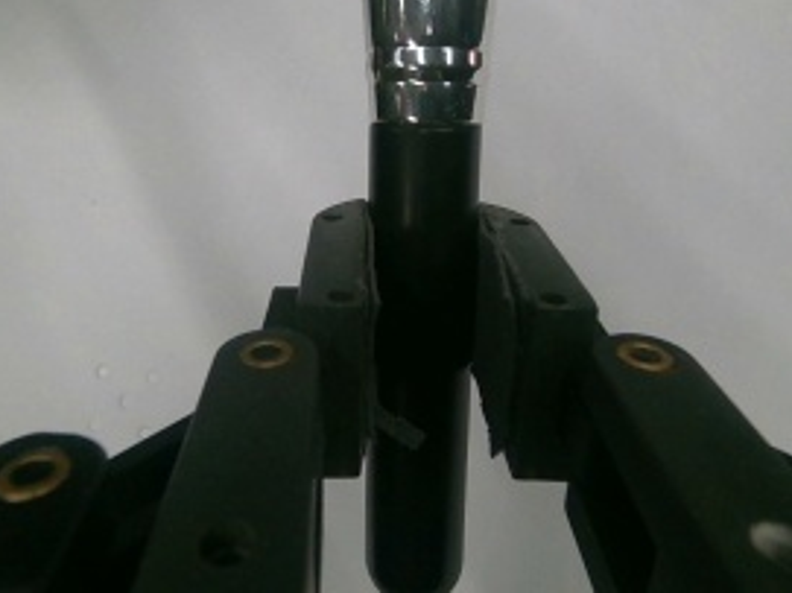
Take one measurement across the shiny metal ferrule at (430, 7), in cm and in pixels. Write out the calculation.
Real span ≈ 1.4 cm
Edges: (369, 7), (486, 7)
Apparent span = 486 − 369 = 117 px
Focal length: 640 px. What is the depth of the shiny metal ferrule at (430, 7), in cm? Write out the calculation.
Depth = focal length × real span / apparent span = 640 × 1.4 / 117 = 7.7 cm
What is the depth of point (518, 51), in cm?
21.7
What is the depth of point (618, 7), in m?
0.223
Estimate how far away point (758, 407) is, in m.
0.162
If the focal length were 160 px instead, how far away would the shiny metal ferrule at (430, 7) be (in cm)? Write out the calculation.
Depth = focal length × real span / apparent span = 160 × 1.4 / 117 = 1.9 cm
